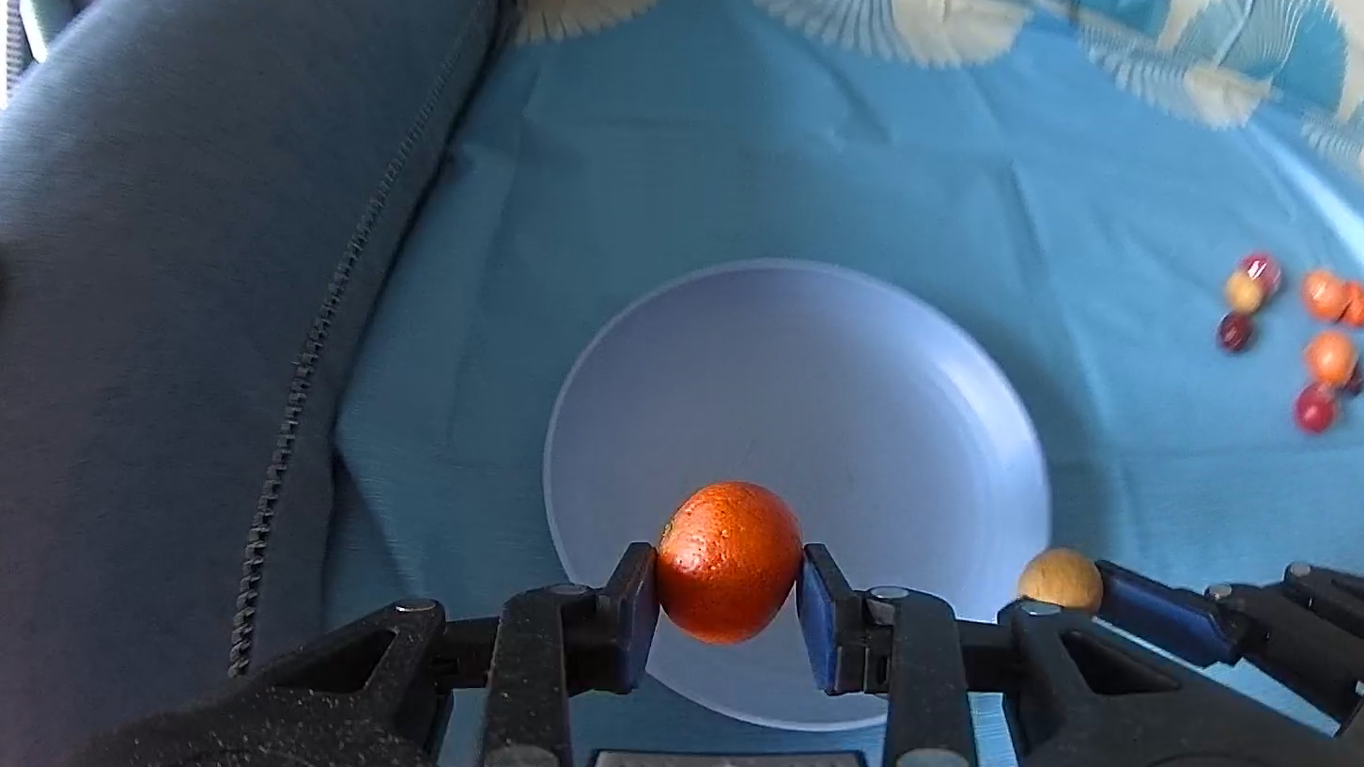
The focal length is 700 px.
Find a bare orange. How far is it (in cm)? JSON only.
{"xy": [728, 550], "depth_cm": 13.2}
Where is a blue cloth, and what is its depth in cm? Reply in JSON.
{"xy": [258, 104], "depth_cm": 21.0}
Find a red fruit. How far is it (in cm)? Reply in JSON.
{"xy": [1317, 405], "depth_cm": 31.6}
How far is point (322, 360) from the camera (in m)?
0.250
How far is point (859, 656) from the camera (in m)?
0.100
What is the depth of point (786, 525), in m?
0.139
